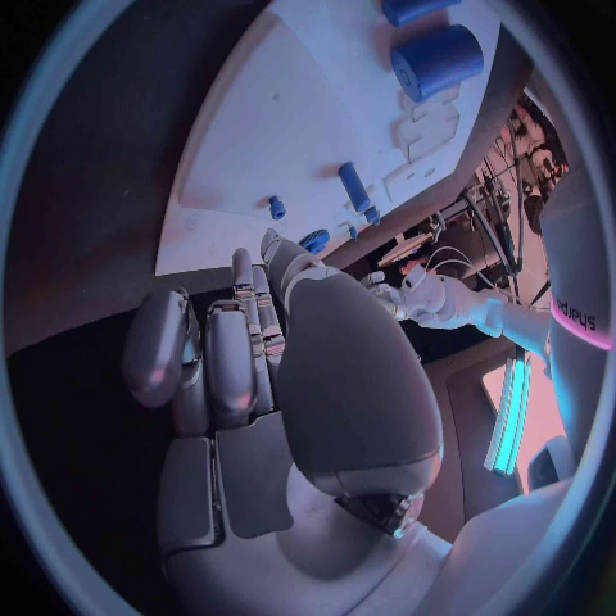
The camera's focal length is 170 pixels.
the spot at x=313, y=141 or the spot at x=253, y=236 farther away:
spot at x=253, y=236
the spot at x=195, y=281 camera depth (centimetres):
25
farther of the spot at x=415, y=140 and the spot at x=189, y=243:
spot at x=189, y=243
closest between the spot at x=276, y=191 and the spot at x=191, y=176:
spot at x=191, y=176
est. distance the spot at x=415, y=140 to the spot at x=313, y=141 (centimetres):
10
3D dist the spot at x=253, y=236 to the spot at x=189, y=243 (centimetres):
8
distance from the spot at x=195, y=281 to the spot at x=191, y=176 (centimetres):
19
